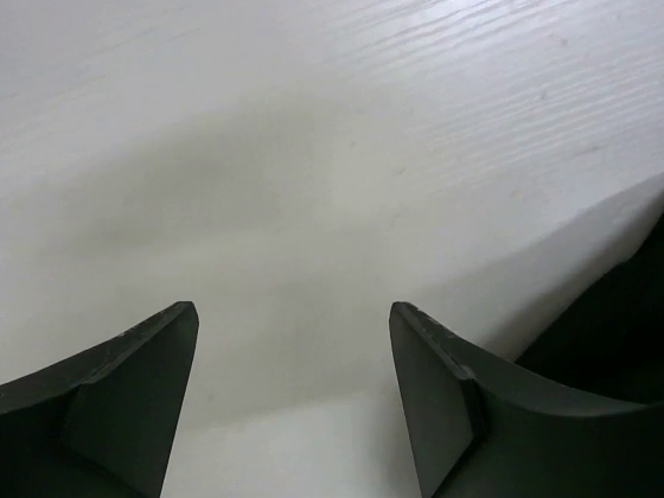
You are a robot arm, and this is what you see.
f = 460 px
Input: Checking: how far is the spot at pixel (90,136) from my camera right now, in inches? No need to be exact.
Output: ~8 in
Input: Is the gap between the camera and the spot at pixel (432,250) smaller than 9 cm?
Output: no
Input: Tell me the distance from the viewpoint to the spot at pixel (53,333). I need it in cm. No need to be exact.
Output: ~22 cm
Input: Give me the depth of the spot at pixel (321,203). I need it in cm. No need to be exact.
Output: ~21 cm
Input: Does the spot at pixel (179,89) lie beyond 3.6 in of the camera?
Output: yes
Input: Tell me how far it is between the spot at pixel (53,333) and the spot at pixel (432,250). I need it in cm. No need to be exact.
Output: ~19 cm
